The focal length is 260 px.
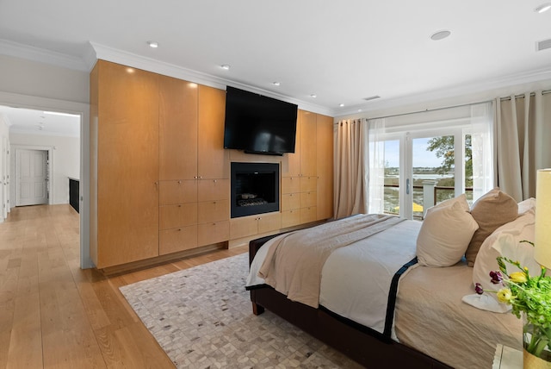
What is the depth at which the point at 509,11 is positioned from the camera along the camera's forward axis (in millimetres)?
2252

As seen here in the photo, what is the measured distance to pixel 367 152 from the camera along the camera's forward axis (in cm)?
536

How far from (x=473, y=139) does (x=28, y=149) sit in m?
12.3

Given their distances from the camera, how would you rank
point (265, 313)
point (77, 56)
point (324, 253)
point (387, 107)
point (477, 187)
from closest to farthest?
point (324, 253), point (265, 313), point (77, 56), point (477, 187), point (387, 107)

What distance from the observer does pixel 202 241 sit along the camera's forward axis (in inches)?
150

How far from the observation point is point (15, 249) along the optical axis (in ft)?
12.9

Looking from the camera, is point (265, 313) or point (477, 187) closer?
point (265, 313)

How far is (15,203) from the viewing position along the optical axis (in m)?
8.34

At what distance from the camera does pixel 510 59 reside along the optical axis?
322 centimetres

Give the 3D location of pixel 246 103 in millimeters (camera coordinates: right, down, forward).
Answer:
(-454, -1282, 4102)

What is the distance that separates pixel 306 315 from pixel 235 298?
0.94 meters

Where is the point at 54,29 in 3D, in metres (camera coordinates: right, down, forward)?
(-2.16, -1.51, 2.54)

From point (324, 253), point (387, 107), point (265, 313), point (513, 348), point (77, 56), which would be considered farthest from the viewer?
point (387, 107)

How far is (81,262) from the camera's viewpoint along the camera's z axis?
3.28 metres

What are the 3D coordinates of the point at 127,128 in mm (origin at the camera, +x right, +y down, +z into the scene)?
(-1753, -659, 3092)

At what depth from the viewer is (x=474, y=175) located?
4.09 metres

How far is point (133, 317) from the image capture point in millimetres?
2236

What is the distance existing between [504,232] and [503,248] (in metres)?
0.11

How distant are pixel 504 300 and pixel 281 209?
4212mm

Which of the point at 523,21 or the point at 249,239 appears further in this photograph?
the point at 249,239

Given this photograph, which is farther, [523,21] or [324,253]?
[523,21]

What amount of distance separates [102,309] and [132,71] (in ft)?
8.51

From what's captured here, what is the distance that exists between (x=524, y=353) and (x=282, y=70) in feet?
11.6
